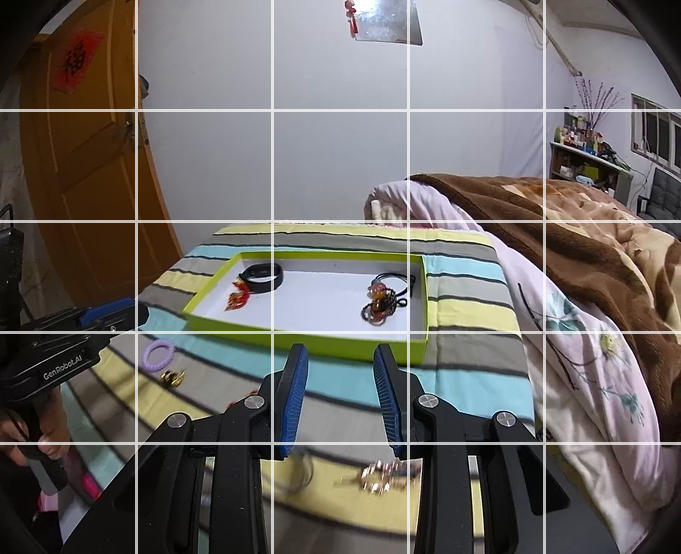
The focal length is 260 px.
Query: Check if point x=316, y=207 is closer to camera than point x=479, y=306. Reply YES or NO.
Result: NO
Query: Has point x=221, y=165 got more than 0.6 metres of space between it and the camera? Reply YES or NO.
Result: YES
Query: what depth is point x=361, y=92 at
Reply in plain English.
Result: Point x=361, y=92 sits about 1.076 metres away.
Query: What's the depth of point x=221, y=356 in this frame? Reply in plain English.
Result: Somewhere near 0.264 metres.
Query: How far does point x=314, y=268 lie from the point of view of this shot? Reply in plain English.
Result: 0.375 metres, roughly.
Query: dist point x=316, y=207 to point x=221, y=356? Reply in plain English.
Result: ~1.246 metres
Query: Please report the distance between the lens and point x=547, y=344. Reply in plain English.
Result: 0.298 metres.
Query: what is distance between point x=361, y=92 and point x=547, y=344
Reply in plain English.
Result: Estimated: 1.347 metres.
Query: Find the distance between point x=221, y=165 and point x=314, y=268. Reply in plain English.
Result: About 1.142 metres, straight-line.
